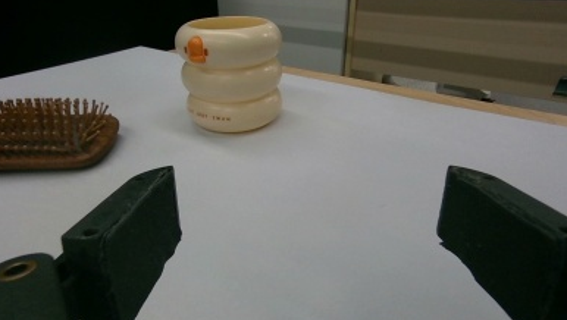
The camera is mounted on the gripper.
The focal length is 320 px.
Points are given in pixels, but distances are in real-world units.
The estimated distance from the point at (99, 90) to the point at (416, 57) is 49.9 inches.
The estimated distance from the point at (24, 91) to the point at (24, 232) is 13.0 inches.
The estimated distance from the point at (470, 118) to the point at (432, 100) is 4.1 inches.
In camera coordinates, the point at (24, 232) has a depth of 8.2 inches.
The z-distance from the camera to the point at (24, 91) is 17.3 inches.
